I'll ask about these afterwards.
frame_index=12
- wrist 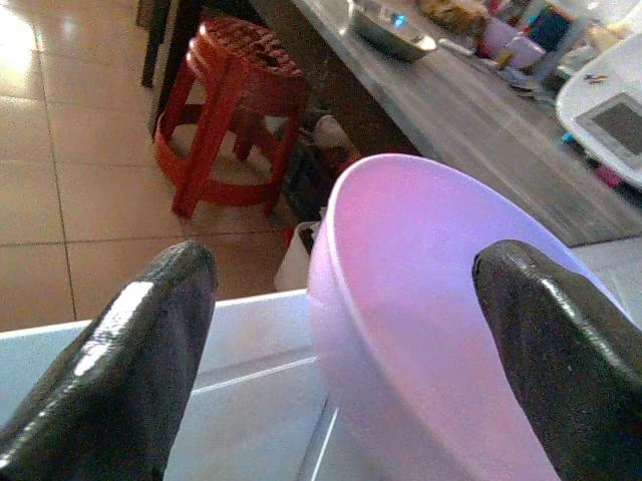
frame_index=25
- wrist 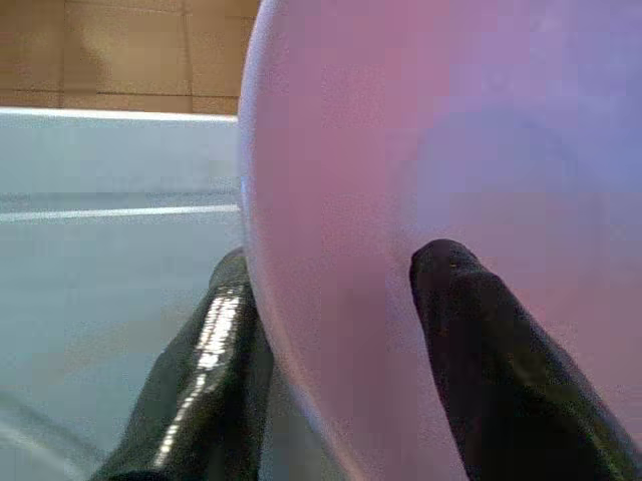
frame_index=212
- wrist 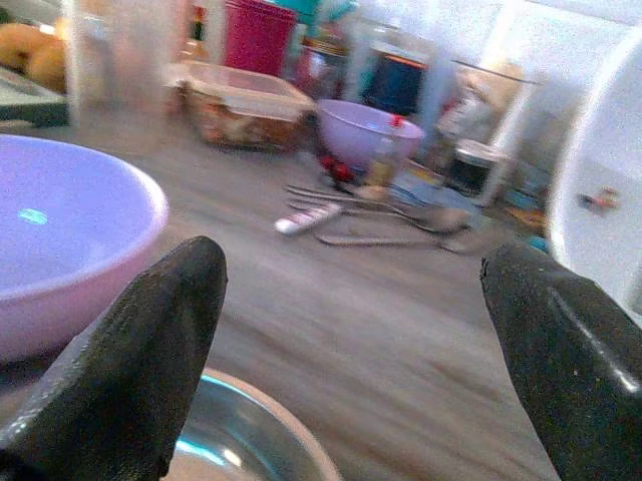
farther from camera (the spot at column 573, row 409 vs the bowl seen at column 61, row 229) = The bowl seen at column 61, row 229.
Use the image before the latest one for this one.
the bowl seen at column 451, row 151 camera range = 12.1 centimetres.
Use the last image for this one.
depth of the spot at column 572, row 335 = 6.5 centimetres.
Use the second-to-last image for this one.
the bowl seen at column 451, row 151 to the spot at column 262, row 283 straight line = 8.2 centimetres.
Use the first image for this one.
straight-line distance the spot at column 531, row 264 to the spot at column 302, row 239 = 88.3 centimetres.
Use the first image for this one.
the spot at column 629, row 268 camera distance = 40.9 centimetres.
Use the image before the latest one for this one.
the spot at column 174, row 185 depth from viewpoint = 11.0 centimetres.
